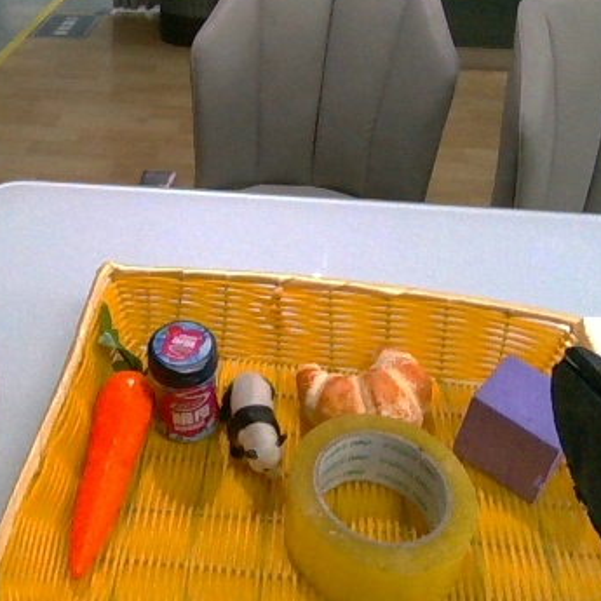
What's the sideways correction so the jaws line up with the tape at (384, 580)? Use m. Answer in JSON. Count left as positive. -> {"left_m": -0.089}
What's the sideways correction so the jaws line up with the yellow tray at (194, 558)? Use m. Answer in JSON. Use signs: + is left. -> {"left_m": 0.013}
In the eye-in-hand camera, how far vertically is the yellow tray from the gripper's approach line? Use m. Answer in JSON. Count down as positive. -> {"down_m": 0.318}
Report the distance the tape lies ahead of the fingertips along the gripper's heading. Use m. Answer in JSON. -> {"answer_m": 0.146}
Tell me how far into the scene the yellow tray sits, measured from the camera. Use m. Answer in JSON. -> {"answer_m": 0.420}
